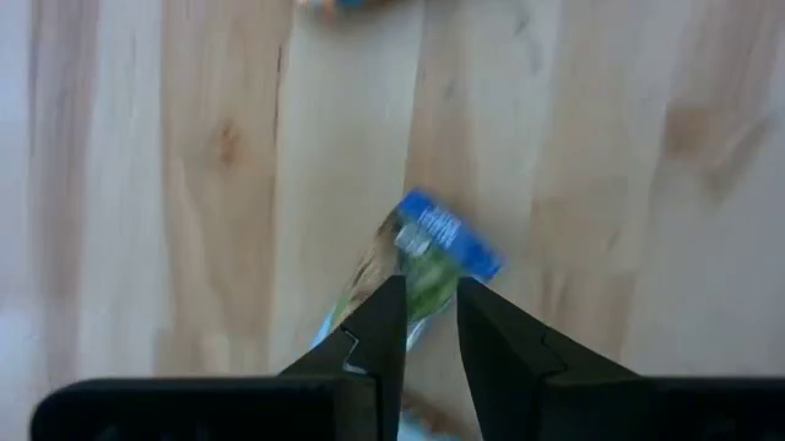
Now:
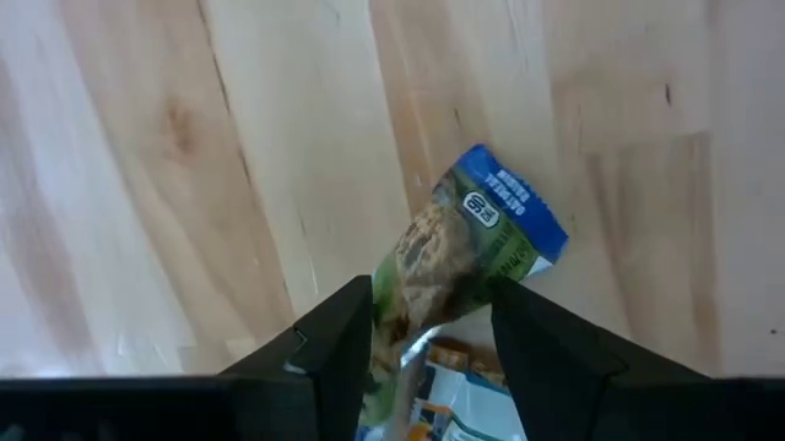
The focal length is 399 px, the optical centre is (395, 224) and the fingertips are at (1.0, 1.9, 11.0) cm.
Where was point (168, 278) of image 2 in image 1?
[170, 265]
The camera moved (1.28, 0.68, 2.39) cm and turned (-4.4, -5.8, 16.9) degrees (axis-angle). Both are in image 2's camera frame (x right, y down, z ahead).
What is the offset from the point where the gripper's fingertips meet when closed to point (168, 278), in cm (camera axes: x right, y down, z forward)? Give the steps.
Match in image 1: (170, 265)
Lens distortion: small
Without the rotation = (170, 265) rotated by (4.4, 5.8, -16.9) degrees = (238, 288)
Shift in x = 238 - 168 = 70 px
Pixels from centre = 238 - 395 = -157 px
Depth = (focal length * move right - pixels from centre * move ahead) / shift = (399 * 1.28 - (-157) * 2.39) / 70 = (510.72 - (-375.23)) / 70 = 885.95 / 70 = 12.7 cm
Right of the camera = (x - centre x) * depth / focal length = (168 - 395) * 12.7 / 399 = -7.2 cm
Down from the camera = (y - centre y) * depth / focal length = (278 - 224) * 12.7 / 399 = 1.7 cm
From the fingertips = (right, down, depth) - fingertips = (-7.2, 1.7, 12.7) - (1.0, 1.9, 11.0) = (-8.2, -0.2, 1.7) cm
Between the fingers? no
